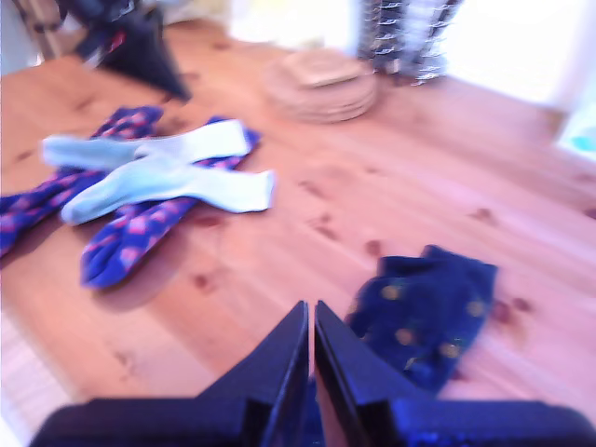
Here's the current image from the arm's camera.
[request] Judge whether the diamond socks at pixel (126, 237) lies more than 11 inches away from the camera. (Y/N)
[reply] Y.
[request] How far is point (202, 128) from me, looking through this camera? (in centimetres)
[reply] About 56.6 centimetres.
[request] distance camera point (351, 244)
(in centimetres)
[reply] About 45.9 centimetres.
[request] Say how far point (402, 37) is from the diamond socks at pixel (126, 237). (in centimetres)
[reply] About 56.8 centimetres.
